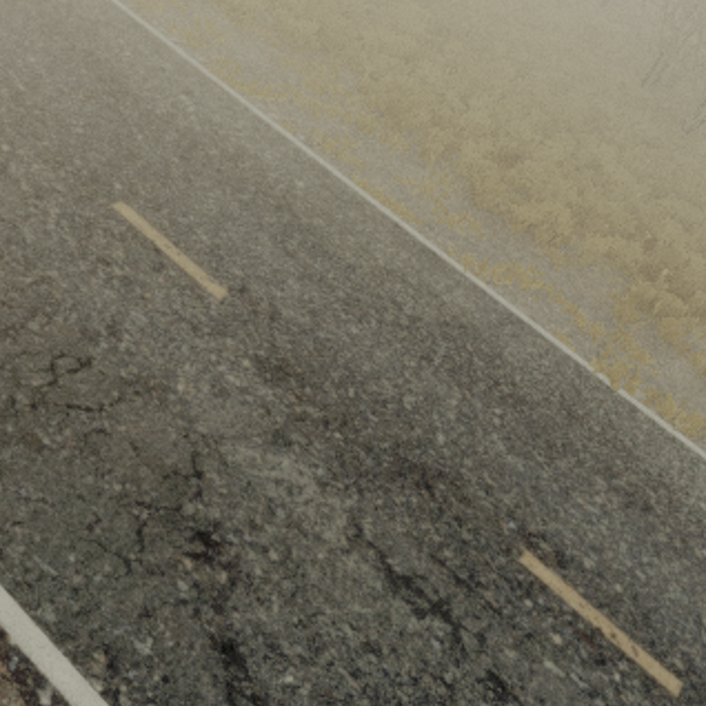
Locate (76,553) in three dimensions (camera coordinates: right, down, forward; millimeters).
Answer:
(-2162, 1546, 5485)

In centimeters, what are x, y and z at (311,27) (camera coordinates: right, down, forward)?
(-80, -618, 1311)

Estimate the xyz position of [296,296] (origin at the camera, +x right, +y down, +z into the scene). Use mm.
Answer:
(-687, -687, 8294)

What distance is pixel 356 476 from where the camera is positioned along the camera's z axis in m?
6.96

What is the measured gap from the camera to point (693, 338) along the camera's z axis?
39.0 ft

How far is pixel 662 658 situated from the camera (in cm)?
703

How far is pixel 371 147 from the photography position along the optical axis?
469 inches

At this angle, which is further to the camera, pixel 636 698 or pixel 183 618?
pixel 636 698

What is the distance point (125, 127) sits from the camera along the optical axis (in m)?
9.13

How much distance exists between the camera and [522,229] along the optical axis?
38.7ft

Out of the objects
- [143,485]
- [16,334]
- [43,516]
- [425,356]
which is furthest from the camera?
[425,356]

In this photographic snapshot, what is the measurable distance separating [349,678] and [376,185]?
24.8 ft

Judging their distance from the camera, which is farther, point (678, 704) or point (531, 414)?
point (531, 414)

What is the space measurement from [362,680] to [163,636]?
5.29 ft

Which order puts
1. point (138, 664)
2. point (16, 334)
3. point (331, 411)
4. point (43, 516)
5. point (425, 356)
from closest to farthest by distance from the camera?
point (138, 664)
point (43, 516)
point (16, 334)
point (331, 411)
point (425, 356)

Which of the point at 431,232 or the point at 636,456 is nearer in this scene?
the point at 636,456

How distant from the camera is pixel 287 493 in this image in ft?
21.4

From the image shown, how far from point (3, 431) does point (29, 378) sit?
59cm

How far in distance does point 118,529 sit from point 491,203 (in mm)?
8331

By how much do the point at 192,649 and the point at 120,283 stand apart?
12.3 ft

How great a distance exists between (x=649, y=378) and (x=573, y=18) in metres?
15.7

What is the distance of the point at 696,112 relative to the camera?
18.7 m

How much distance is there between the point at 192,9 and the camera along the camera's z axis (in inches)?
501
